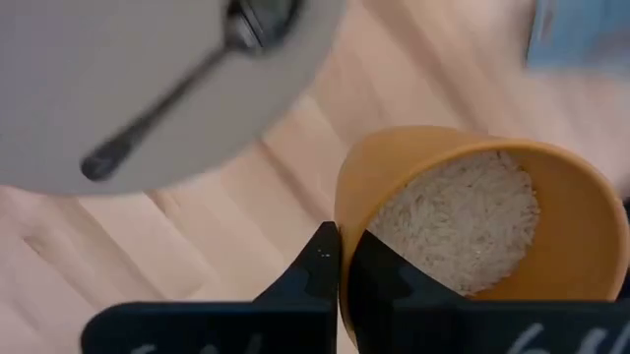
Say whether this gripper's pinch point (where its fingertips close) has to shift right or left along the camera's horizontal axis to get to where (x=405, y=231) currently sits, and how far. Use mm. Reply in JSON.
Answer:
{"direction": "right", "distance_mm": 25}

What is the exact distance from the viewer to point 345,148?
0.249m

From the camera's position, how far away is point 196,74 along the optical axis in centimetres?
22.8

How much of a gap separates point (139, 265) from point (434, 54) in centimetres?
28.1

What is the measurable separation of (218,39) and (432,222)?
192 millimetres

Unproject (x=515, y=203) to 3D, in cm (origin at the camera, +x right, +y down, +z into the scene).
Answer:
(7.8, 0.9, 12.1)

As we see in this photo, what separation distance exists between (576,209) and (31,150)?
1.035ft

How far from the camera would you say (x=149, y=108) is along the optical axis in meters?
0.229

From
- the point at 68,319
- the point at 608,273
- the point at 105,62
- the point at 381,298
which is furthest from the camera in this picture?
the point at 68,319

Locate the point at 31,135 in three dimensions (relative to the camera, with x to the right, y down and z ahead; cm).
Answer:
(-19.9, -3.2, 22.5)

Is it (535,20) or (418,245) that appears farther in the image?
(535,20)

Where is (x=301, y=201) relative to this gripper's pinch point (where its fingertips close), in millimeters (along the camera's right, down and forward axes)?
(-19, -2, 143)

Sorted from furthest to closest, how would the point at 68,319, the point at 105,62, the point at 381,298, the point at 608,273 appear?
1. the point at 68,319
2. the point at 105,62
3. the point at 608,273
4. the point at 381,298

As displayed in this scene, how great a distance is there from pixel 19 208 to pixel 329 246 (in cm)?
26.6

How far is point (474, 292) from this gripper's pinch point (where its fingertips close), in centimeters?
6.6

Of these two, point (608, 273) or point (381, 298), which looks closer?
point (381, 298)

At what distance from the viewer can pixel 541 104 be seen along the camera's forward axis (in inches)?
10.16

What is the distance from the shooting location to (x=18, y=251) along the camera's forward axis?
238 millimetres

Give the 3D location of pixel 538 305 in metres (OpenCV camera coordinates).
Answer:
(0.025, 0.014, 0.035)

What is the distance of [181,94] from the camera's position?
0.753 feet

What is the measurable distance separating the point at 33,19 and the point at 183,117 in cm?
11.4

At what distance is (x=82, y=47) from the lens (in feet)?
0.717

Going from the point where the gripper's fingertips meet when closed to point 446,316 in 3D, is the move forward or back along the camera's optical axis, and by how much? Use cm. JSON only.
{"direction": "back", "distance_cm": 6.9}

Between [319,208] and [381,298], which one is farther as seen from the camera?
[319,208]

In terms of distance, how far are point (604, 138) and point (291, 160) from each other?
0.265 metres

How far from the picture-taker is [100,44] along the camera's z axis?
0.720 feet

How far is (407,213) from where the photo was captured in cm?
12.1
